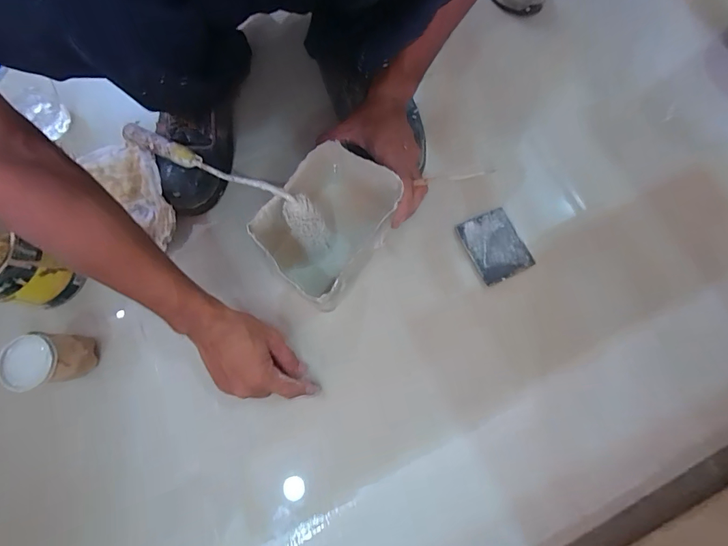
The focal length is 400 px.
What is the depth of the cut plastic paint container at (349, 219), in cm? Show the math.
Opposite edges: (382, 166), (290, 284)
Physical size ≈ 18.1 cm
Size in the image = sqrt((382 - 290)^2 + (284 - 166)^2) = 150 px
Distance = focal length * physical size / size in the image = 400 * 18.1 / 150 = 48.3 cm
